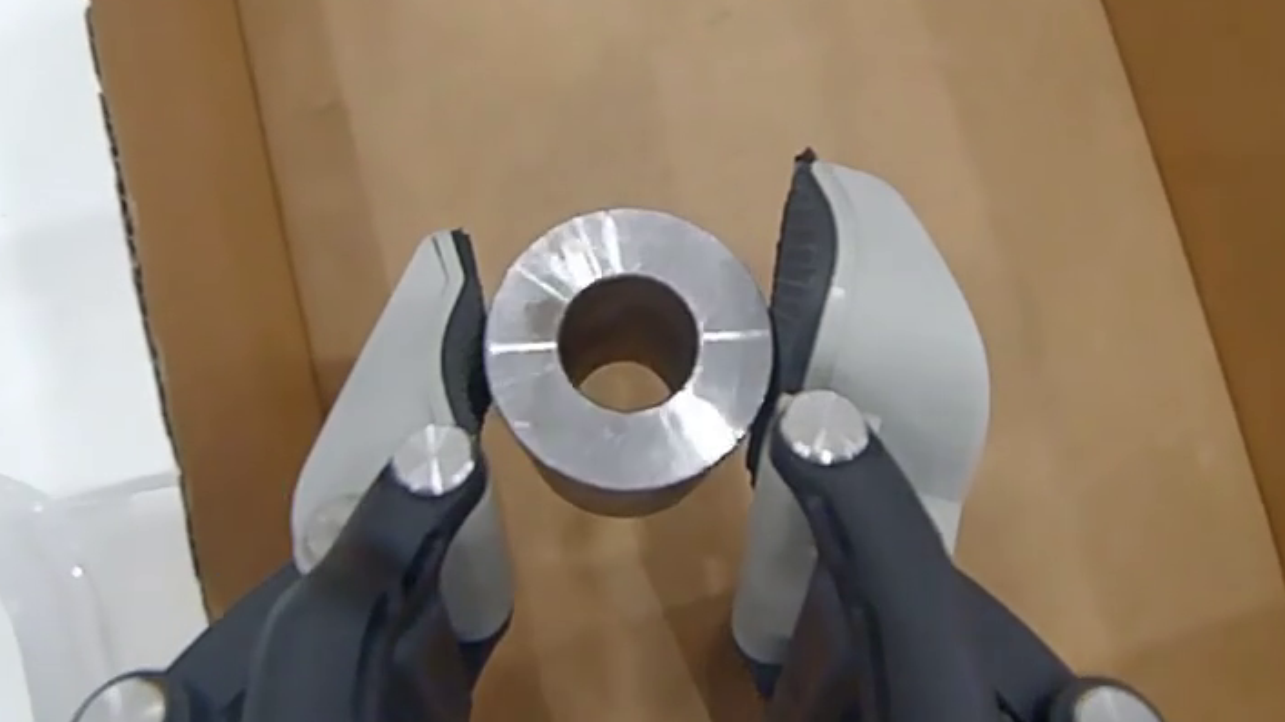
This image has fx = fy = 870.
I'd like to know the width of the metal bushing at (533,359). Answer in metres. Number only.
0.037
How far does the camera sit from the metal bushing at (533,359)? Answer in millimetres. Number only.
110
